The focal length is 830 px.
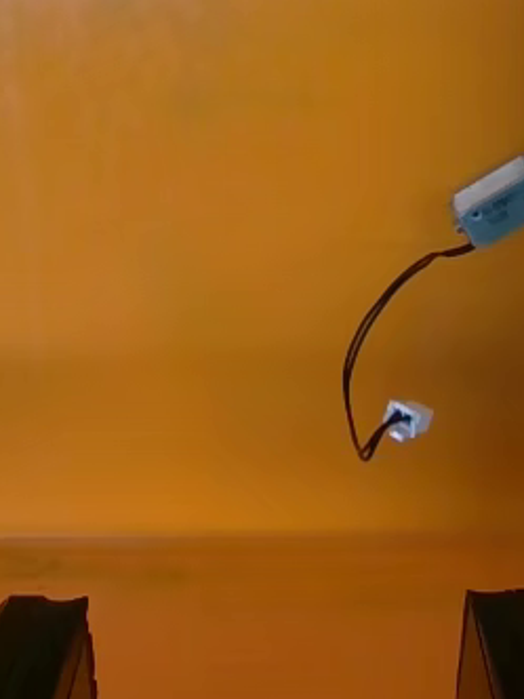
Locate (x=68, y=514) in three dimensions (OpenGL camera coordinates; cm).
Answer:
(-5.1, -4.3, -22.6)

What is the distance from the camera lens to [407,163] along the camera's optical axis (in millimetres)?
179

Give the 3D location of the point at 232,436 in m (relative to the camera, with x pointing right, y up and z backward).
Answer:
(-0.007, -0.021, -0.214)

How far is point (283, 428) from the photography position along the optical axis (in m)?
0.212

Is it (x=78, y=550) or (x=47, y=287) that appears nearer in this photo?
(x=47, y=287)

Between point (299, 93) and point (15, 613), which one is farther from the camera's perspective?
point (299, 93)

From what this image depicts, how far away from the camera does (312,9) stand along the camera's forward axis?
16.4 centimetres

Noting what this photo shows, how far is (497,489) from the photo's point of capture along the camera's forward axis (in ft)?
0.723

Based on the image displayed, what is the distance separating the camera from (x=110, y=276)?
19.3 cm

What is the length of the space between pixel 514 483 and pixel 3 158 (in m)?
0.150

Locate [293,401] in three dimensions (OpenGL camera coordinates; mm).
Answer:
(8, -12, -209)

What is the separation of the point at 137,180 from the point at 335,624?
4.52 inches

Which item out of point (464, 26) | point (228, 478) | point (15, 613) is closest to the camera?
point (15, 613)

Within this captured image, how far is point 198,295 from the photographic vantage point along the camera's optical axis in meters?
0.195

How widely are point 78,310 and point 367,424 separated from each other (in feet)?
0.250

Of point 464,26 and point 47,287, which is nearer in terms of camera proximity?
point 464,26

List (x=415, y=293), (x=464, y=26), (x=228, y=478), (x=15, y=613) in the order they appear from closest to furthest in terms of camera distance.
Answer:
(x=15, y=613) < (x=464, y=26) < (x=415, y=293) < (x=228, y=478)

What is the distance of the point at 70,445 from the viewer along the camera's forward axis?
21.6 centimetres

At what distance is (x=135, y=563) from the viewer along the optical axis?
0.225m

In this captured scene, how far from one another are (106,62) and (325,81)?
0.153ft

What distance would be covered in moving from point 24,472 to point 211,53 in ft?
0.386

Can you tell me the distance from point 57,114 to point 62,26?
1.9 centimetres

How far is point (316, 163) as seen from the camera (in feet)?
0.588
